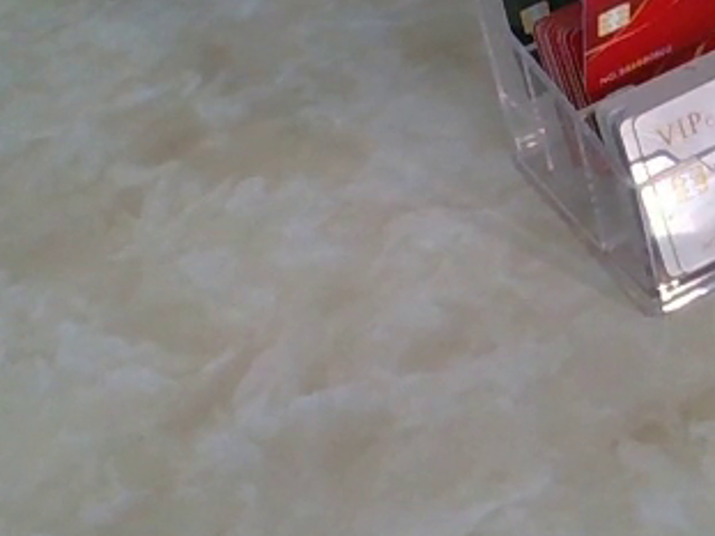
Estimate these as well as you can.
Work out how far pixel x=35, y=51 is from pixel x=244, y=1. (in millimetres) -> Somewhere around 116 mm.
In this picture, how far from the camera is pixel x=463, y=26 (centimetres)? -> It's roughly 42.1 cm from the lens.
